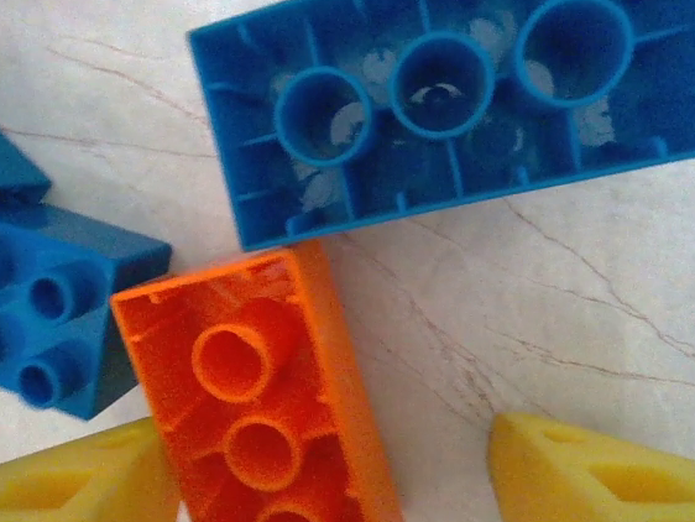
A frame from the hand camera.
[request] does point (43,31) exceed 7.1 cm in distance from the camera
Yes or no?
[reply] Yes
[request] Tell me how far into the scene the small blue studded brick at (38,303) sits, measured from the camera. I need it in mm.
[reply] 79 mm
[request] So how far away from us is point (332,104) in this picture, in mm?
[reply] 80 mm
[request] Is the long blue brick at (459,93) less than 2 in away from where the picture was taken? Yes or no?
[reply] No
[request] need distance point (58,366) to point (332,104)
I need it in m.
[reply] 0.064 m
